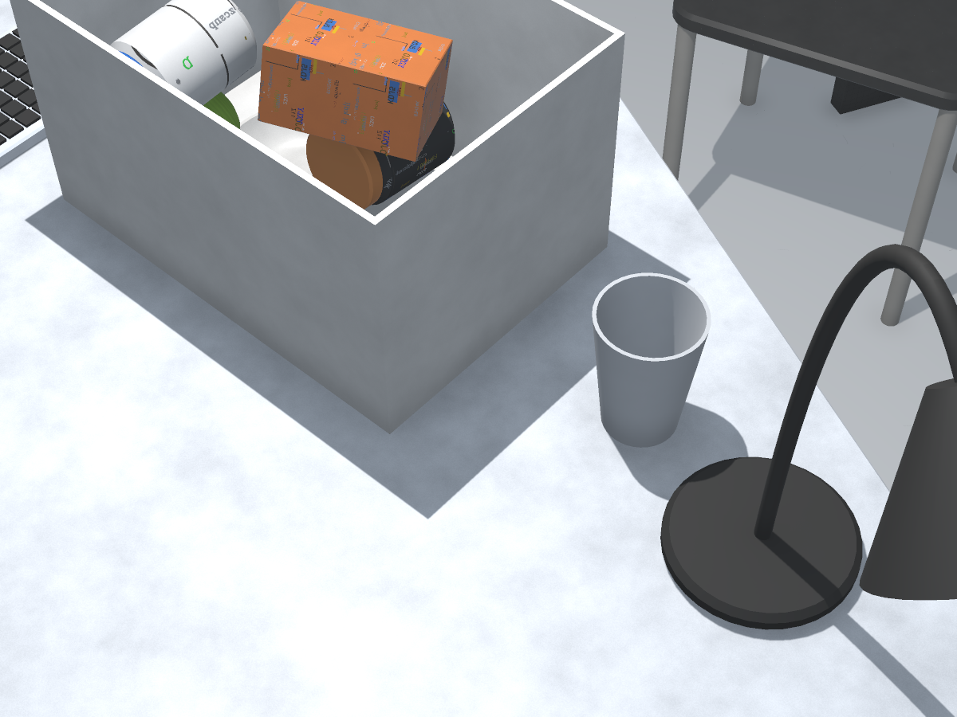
Looking at this photo, what's the depth of the cup at pixel [647, 331]? Answer: 1.2 m
Let me know the depth of point [885, 671]. Answer: 1.1 m
What is the distance between the camera and point [137, 163]? Answer: 1.2 m
Compute the depth of point [499, 107] in camera coordinates. Answer: 1.3 m
Checking: how far is the box at pixel [353, 80] from my camera right now? Answer: 1.2 m
Guess how far the jar at pixel [193, 45] is from the lens. Answer: 1.2 m
Tell me how far it is between the jar at pixel [193, 45] and the cup at pixel [647, 331]. Answer: 0.4 m
